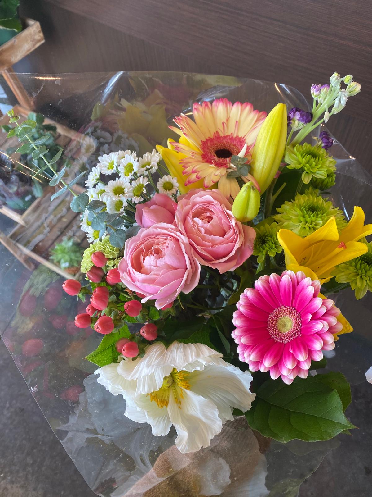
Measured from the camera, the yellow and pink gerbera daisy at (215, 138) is 585 millimeters away.
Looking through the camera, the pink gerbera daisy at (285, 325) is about 507 millimeters away.
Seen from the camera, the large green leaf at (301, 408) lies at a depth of 576 millimeters.
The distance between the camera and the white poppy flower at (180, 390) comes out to 592 millimeters.
